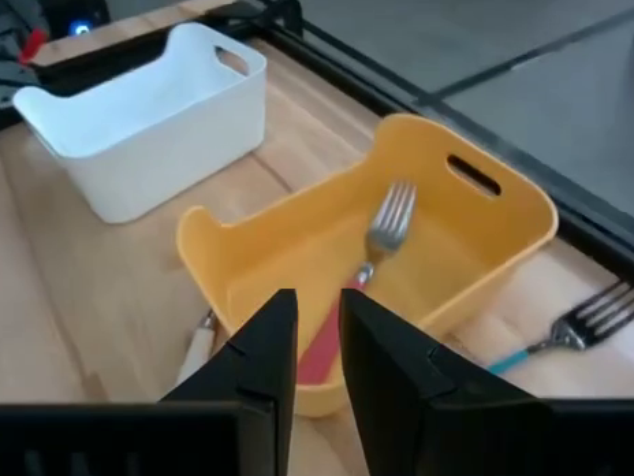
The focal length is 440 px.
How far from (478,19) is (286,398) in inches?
113.00

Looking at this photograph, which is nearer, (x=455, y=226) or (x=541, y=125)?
(x=455, y=226)

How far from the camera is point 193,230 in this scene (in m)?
0.268

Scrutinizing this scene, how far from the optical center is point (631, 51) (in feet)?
7.261

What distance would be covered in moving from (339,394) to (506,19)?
2793mm

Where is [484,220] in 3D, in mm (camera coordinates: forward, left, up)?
(314, -114, 12)

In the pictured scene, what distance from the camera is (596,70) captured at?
2.116m

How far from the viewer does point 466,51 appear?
226.7 centimetres

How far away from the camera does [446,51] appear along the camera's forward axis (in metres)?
2.275

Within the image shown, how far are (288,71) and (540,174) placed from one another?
4.582 ft

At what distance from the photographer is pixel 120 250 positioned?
0.351 metres

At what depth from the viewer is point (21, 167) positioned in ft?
1.397

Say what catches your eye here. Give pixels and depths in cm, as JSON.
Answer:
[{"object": "teal fork", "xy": [560, 328], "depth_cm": 29.7}, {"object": "red-handled fork", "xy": [386, 219], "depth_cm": 34.6}]

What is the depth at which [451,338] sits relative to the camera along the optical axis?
0.974ft

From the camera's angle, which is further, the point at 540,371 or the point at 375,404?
the point at 540,371

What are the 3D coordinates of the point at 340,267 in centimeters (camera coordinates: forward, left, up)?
(33.3, -1.7, -2.2)

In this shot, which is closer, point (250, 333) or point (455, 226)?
point (250, 333)

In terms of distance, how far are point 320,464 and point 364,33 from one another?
2527mm
